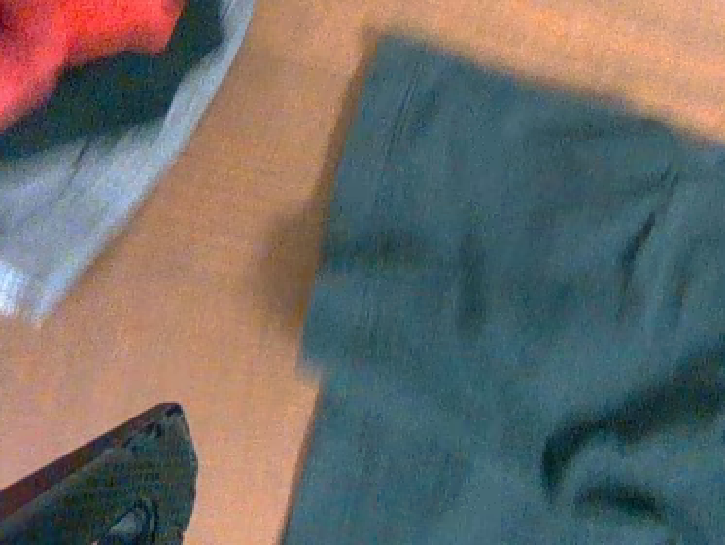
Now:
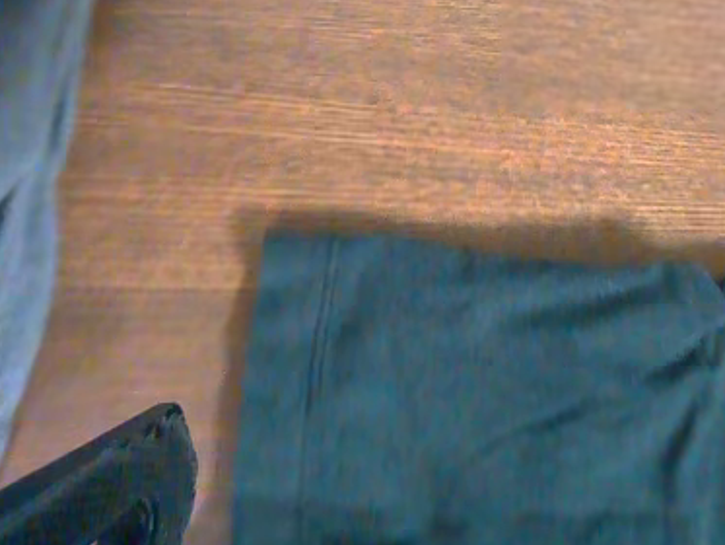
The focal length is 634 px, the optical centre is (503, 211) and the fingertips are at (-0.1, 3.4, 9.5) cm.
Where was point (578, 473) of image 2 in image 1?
[564, 248]
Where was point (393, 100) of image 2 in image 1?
out of view
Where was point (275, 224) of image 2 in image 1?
[387, 34]
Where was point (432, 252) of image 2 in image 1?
[487, 74]
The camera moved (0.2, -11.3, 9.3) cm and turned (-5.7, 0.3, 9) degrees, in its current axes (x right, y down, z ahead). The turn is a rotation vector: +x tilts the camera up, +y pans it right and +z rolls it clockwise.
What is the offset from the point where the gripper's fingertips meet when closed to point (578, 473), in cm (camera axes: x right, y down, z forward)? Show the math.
Match in image 1: (564, 248)
Lens distortion: small
Corrected for the turn = (564, 248) rotated by (5.7, -0.3, -9) degrees = (561, 175)
Parallax in y = 175 - 473 = -298 px
Pixels from centre = 175 - 211 = -36 px
Depth = (focal length * move down - pixels from centre * move ahead) / parallax = (634 * (-11.3) - (-36) * 9.3) / (-298) = (-7164.2 - (-334.8)) / (-298) = -6829.4 / (-298) = 22.9 cm
Right of the camera = (x - centre x) * depth / focal length = (578 - 503) * 22.9 / 634 = 2.7 cm
Down from the camera = (y - centre y) * depth / focal length = (473 - 211) * 22.9 / 634 = 9.5 cm
From the fingertips = (right, down, depth) - fingertips = (2.7, 9.5, 22.9) - (-0.1, 3.4, 9.5) = (2.8, 6.1, 13.4) cm
Would the fingertips close on that exact spot? no
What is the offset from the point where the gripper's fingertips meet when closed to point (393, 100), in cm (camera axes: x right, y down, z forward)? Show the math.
Match in image 1: out of view, so can't triangulate
Depth ≈ 22.4 cm
Right of the camera = (x - centre x) * depth / focal length = (393 - 503) * 22.4 / 634 = -3.9 cm
Down from the camera = (y - centre y) * depth / focal length = (100 - 211) * 22.4 / 634 = -3.9 cm
From the fingertips = (right, down, depth) - fingertips = (-3.9, -3.9, 22.4) - (-0.1, 3.4, 9.5) = (-3.8, -7.3, 12.9) cm
Would the fingertips close on that exact spot? no
